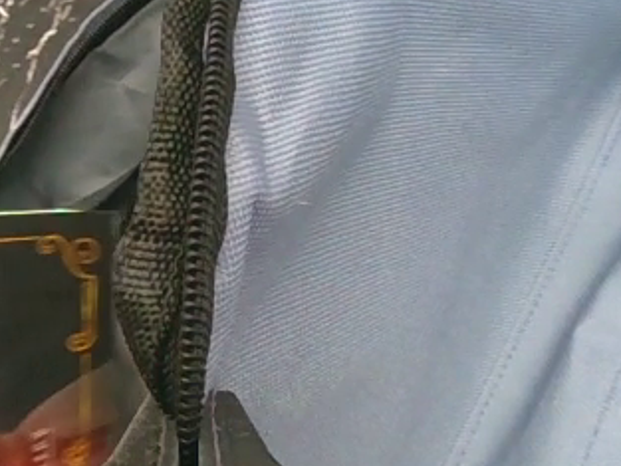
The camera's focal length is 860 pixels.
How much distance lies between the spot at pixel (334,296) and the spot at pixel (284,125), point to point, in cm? 5 cm
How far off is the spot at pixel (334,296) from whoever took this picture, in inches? 8 in
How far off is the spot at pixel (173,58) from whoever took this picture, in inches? 5 in
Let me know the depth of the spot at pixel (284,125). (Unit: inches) 7 in
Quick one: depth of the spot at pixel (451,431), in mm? 289 mm
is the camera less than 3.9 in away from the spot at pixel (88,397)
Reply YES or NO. NO
